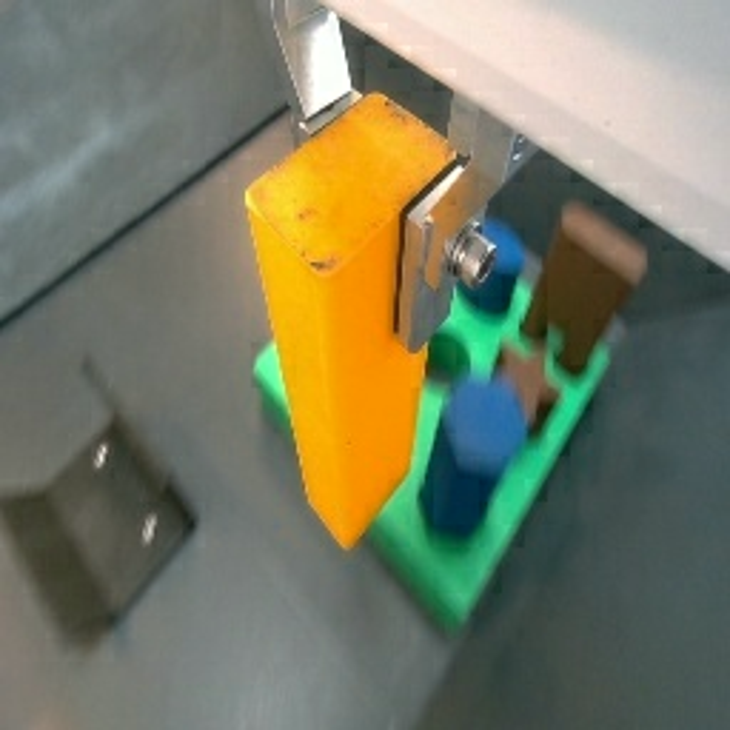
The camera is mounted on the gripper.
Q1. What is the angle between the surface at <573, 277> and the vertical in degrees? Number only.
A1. 1

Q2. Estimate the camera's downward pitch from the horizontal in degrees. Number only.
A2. 56

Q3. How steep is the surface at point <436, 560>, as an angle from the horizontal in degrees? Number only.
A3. 2

